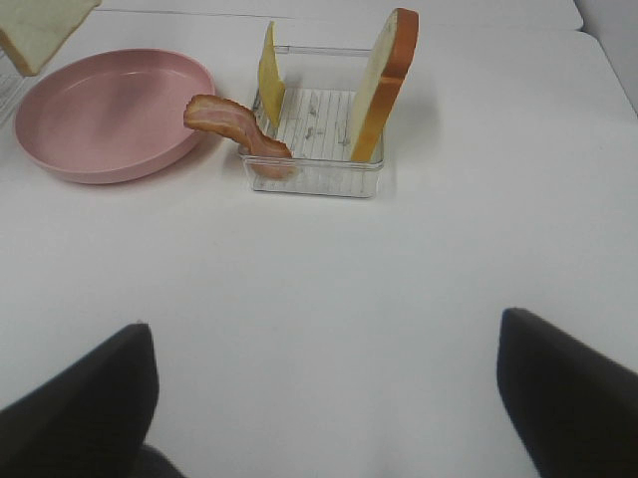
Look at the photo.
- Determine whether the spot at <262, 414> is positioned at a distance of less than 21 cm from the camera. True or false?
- False.
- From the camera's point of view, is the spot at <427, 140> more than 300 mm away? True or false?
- True.
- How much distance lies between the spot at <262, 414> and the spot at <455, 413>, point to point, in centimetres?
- 12.9 cm.
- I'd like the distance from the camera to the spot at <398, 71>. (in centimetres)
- 40.8 cm.
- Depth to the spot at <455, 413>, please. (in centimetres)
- 33.6 cm.
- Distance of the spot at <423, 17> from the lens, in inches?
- 26.6 in.
